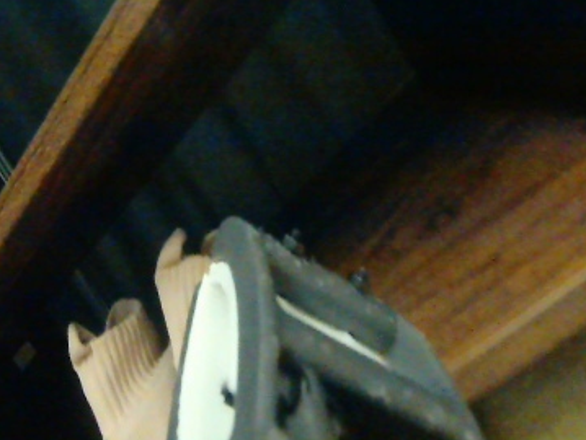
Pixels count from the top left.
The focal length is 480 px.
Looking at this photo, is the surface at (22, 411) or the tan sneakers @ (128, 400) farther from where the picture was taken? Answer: Looks like the surface at (22, 411).
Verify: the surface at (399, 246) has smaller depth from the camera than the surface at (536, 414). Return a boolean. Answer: true
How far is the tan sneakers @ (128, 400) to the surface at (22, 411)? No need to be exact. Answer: 240 mm or so.
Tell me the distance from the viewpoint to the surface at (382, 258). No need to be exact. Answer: Estimated at 224 mm.
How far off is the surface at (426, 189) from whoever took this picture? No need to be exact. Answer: The surface at (426, 189) sits about 238 mm away.
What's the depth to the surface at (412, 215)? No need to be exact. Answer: Approximately 232 mm.
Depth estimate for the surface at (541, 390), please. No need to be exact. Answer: Maybe 271 mm.
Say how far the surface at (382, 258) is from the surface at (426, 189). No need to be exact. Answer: roughly 42 mm
